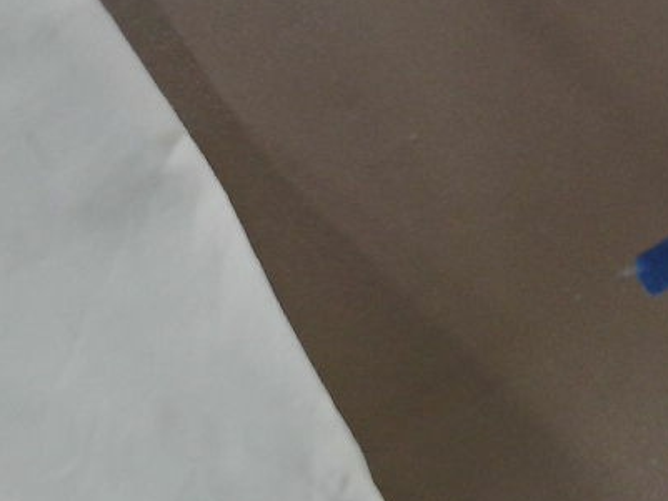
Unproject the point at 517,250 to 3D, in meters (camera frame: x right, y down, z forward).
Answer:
(0.043, 0.000, 0.180)

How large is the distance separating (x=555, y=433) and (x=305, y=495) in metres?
0.060

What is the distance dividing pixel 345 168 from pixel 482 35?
1.76 inches

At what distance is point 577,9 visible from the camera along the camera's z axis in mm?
177

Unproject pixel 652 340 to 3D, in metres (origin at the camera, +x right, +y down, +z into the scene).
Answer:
(0.074, 0.021, 0.180)

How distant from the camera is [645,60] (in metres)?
0.177

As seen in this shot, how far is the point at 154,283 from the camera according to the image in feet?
0.587

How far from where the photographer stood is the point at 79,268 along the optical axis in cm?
18.0

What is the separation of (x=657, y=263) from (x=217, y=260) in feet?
0.336

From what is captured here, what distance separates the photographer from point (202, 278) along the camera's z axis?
178mm

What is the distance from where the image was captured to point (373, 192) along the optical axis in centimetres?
18.0

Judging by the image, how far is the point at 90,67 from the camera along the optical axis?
179 millimetres

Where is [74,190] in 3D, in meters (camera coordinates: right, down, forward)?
(-0.060, -0.014, 0.179)

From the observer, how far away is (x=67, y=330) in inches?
7.11

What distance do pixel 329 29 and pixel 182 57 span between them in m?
0.035

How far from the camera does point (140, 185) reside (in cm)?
17.9

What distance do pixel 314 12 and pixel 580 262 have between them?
0.281ft

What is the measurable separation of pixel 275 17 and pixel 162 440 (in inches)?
3.99
